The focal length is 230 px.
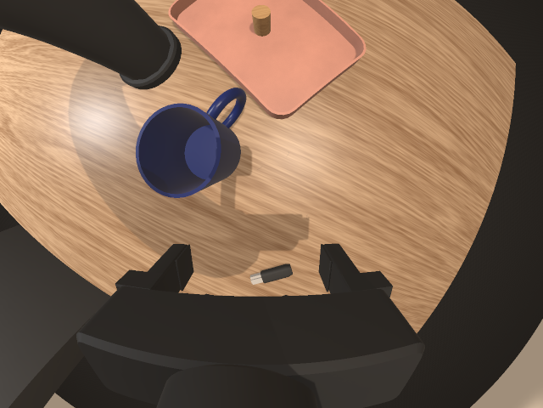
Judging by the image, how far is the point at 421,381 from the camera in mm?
1333

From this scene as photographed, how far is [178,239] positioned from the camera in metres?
0.289

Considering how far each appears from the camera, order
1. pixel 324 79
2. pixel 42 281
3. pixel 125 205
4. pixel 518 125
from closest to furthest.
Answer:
pixel 324 79, pixel 125 205, pixel 42 281, pixel 518 125

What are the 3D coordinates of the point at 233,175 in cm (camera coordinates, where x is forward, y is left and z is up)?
(27.3, 4.5, 3.4)

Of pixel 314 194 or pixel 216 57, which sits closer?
pixel 216 57

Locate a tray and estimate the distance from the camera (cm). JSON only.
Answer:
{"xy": [277, 55], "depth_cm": 24.0}

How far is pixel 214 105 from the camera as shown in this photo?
16.7cm

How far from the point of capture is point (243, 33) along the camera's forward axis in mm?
234

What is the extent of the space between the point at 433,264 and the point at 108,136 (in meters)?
0.526

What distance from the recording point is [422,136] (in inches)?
10.27

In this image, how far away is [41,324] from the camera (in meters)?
0.522

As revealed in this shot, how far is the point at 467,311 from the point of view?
3.865ft

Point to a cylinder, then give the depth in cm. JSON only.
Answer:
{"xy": [261, 19], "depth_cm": 19.6}

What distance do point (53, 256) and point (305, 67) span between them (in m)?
1.493

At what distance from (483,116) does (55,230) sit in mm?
766

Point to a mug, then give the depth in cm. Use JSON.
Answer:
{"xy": [189, 146], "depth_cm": 26.1}

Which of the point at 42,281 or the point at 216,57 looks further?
the point at 42,281

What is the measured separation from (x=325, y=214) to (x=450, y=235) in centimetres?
21.9

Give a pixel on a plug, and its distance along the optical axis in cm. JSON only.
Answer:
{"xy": [271, 274], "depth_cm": 28.4}

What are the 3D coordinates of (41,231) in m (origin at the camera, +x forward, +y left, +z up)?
(0.290, 0.444, -0.053)

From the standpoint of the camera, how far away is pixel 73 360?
0.589 metres
